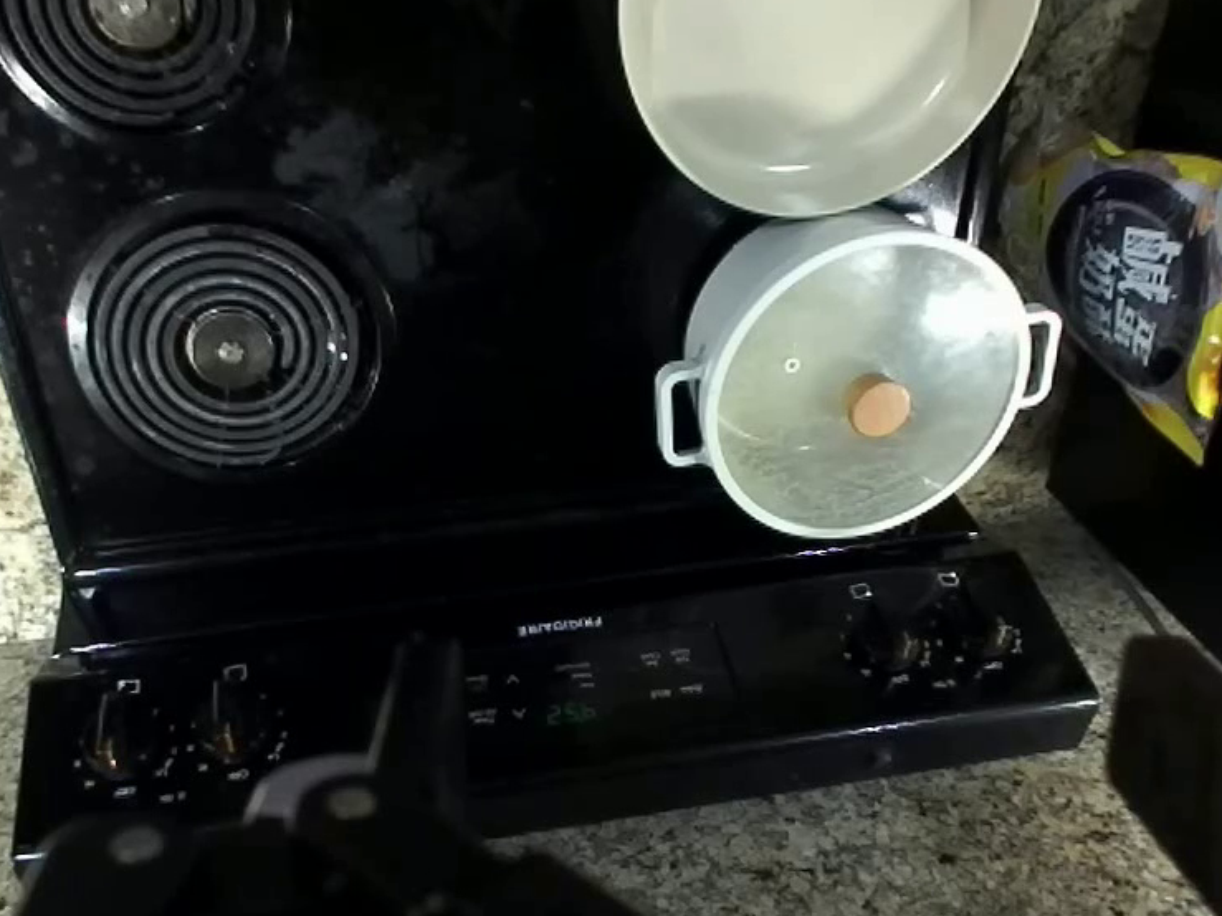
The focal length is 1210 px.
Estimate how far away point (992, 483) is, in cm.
115.3
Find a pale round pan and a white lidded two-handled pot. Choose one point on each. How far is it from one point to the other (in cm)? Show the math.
Pale round pan: pixel (811, 71), depth ≈ 81.8 cm
White lidded two-handled pot: pixel (811, 445), depth ≈ 88.2 cm
Difference in the image plane ≈ 24.6 cm
Depth difference = 88.2 − 81.8 = 6.4 cm
Total distance = √(difference in the image plane² + depth difference²) = √(24.6² + 6.4²) = 25.4 cm
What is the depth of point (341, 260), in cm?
83.9
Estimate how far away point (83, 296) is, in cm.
81.1
